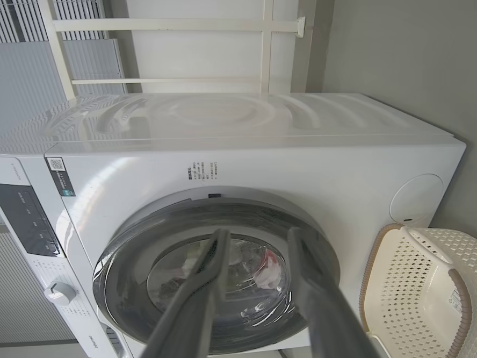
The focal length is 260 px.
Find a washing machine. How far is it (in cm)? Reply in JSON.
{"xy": [133, 171], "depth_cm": 39.0}
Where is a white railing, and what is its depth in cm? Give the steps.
Pixel: (269, 26)
Opposite edges: (51, 49), (270, 49)
Apparent size = 270 - 51 = 219 px
Real size ≈ 80.7 cm
Depth = focal length · real size / apparent size = 260 · 80.7 / 219 = 95.8 cm
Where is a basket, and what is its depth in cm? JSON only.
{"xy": [443, 304], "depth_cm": 51.8}
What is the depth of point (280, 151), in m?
0.399
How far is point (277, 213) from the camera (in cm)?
40.0
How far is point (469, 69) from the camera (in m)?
0.441
